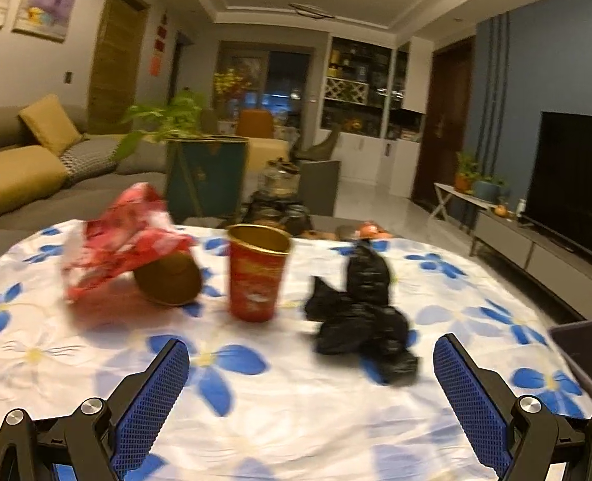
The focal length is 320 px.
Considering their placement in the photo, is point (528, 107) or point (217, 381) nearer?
point (217, 381)

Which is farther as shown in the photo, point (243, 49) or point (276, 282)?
point (243, 49)

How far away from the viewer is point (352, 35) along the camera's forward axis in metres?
4.113

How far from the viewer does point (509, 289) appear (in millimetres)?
1669

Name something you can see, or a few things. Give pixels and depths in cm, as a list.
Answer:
- black bag (362,325): 24.2 cm
- desk (316,444): 17.2 cm

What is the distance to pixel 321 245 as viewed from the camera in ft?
1.666

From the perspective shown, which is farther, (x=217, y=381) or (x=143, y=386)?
(x=217, y=381)

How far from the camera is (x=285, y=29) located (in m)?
4.172

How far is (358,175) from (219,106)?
2406 mm

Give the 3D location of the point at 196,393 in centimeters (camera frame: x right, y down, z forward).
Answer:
(-7.3, 10.9, 20.0)

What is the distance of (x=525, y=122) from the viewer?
1988 mm

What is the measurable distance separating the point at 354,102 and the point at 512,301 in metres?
4.799

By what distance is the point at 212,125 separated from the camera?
2.789 metres

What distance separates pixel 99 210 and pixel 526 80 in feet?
10.248

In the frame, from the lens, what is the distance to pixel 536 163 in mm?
1709

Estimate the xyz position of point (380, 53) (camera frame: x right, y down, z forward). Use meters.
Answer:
(1.293, -3.007, 4.255)

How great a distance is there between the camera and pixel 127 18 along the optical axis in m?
2.269

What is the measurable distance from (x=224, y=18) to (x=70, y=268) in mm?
5138
